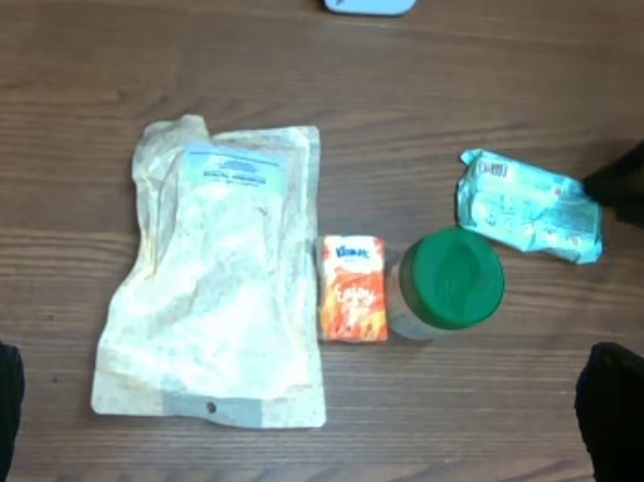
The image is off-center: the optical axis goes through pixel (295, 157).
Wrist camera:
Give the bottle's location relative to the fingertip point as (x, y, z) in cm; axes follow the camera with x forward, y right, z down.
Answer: (29.7, 10.0, 4.9)
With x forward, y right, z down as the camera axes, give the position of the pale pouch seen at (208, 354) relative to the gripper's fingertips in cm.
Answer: (30.8, -5.7, 10.0)
